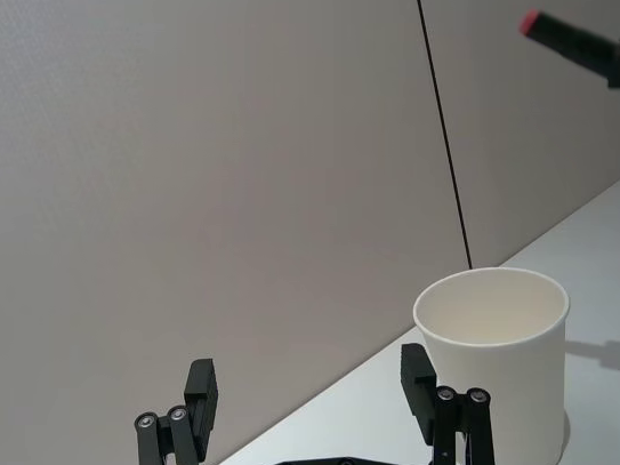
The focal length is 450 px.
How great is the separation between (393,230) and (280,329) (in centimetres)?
14.6

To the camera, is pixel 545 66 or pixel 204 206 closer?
pixel 204 206

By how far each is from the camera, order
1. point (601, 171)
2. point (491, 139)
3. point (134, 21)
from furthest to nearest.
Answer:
point (601, 171) > point (491, 139) > point (134, 21)

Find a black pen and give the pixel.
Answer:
[566, 35]

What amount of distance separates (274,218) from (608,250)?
1.247 feet

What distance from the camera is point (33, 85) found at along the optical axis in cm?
26.3

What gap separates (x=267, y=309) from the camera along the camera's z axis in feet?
1.230

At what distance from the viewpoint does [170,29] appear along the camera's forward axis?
0.302 metres

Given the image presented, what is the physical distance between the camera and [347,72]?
0.385m

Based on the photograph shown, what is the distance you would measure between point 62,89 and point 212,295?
0.579 ft

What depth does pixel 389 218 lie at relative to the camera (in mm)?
433

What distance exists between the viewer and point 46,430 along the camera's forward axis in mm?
293

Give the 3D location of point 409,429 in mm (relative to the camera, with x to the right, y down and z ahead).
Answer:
(76, 151, 352)

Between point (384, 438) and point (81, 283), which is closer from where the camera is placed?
point (81, 283)

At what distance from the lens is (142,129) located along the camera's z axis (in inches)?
11.85

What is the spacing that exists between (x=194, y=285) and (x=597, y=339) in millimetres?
332

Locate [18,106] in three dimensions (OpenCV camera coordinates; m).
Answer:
(-0.176, -0.076, 0.260)

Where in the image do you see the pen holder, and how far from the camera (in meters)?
(494, 362), 0.247 meters

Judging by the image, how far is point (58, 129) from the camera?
27.4 cm
